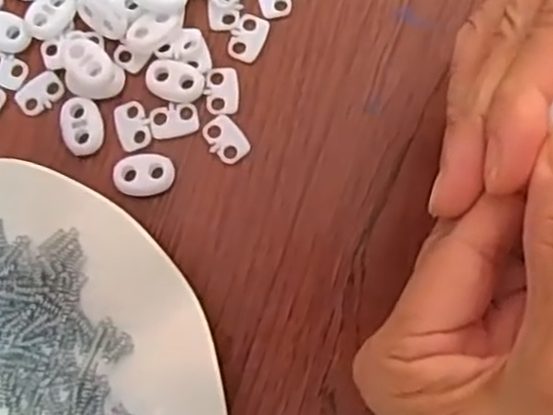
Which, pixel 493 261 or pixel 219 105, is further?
pixel 219 105

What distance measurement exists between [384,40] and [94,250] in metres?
0.136

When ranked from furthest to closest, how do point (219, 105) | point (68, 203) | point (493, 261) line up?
point (219, 105)
point (68, 203)
point (493, 261)

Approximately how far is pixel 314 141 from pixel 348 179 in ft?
0.064

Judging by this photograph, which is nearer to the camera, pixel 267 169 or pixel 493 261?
pixel 493 261

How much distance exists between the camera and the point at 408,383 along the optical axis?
0.178 metres

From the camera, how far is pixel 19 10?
0.905 feet

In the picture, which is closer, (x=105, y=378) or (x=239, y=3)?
(x=105, y=378)

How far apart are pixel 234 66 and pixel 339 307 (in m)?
0.100

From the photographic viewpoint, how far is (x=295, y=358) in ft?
0.848

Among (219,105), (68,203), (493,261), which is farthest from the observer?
(219,105)

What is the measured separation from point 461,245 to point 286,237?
0.091 metres

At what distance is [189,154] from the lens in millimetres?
268

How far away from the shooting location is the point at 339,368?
256 millimetres

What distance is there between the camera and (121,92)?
0.272m

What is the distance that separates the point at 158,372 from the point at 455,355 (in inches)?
4.26

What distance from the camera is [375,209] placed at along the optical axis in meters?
0.264

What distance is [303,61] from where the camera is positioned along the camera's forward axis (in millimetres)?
274

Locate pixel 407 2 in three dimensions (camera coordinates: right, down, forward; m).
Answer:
(0.051, -0.081, 0.276)

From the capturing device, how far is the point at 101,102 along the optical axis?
272mm

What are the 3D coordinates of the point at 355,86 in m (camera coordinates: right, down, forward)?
(0.030, -0.047, 0.272)

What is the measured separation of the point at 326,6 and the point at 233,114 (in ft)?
0.189

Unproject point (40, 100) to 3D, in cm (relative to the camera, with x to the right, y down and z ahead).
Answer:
(-9.3, -4.2, 27.3)
